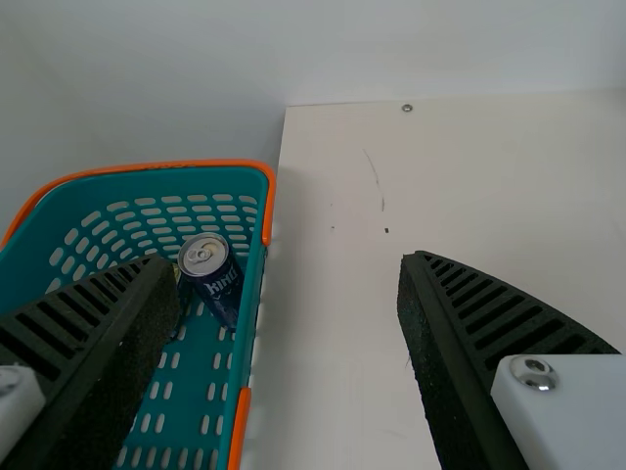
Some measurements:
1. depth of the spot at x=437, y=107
20 inches.
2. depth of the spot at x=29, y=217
16 inches.
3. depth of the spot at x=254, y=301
13 inches.
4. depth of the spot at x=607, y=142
18 inches.
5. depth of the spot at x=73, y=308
3 inches.
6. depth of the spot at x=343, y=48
19 inches.
